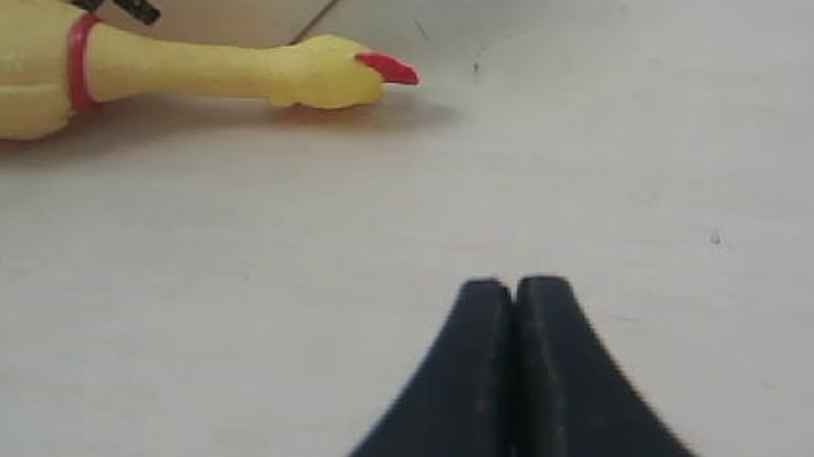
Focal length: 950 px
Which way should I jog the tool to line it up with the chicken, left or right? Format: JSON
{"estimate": "left"}
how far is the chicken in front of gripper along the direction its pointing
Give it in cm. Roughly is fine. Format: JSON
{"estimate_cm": 33}
